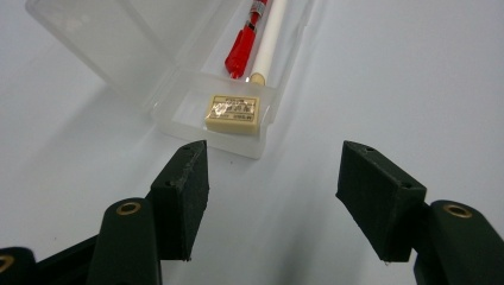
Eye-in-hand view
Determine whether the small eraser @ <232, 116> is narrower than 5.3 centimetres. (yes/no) Yes
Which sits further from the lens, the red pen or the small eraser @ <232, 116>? The red pen
